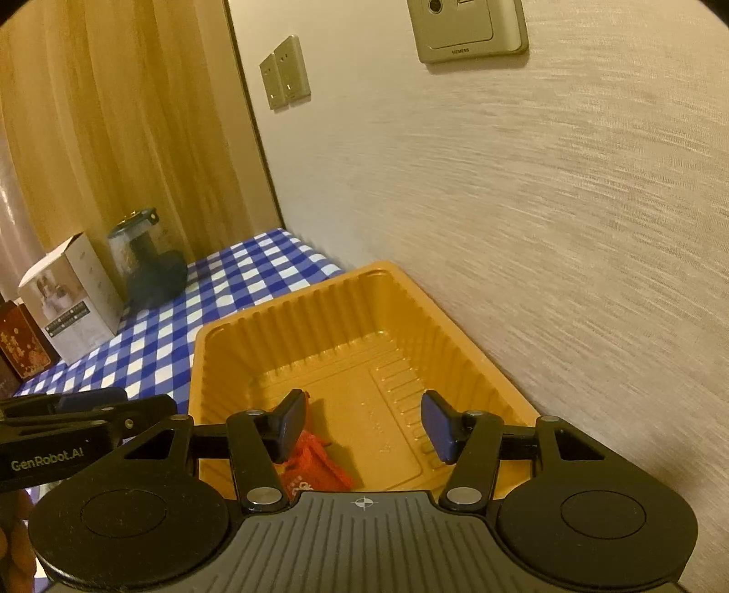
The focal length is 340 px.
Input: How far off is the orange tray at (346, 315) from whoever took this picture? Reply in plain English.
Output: From the lens, the orange tray at (346, 315) is about 13.8 inches away.
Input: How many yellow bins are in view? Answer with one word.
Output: One
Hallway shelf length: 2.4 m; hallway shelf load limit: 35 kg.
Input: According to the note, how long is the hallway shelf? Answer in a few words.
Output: 2.4 m
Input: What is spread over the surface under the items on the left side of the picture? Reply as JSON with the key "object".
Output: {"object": "tablecloth"}
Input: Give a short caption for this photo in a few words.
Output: Robot gripper above a yellow bin
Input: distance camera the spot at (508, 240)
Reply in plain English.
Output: Seen from the camera, the spot at (508, 240) lies at a depth of 8.1 inches.
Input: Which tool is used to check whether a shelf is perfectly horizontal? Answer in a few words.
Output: A spirit level
